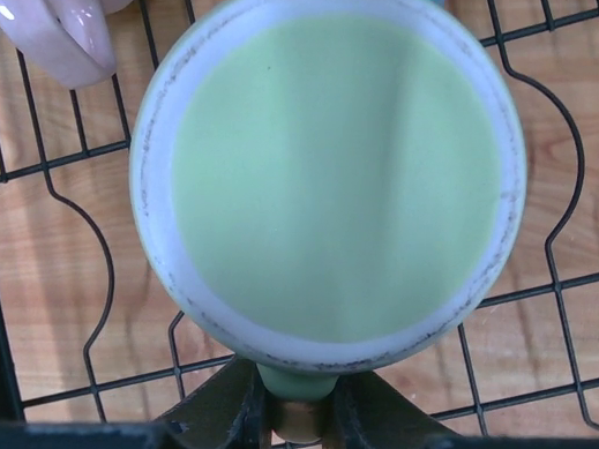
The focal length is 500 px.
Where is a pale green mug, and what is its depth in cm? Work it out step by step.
Pixel: (327, 176)
Edges: (159, 278), (494, 68)
Size in pixels = sqrt((494 - 159)^2 + (278 - 68)^2) = 395 px
Actual size ≈ 5.6 cm
Distance = focal length * actual size / size in pixels = 500 * 5.6 / 395 = 7.1 cm
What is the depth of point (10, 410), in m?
0.190
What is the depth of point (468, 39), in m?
0.067
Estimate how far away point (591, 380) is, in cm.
19.5
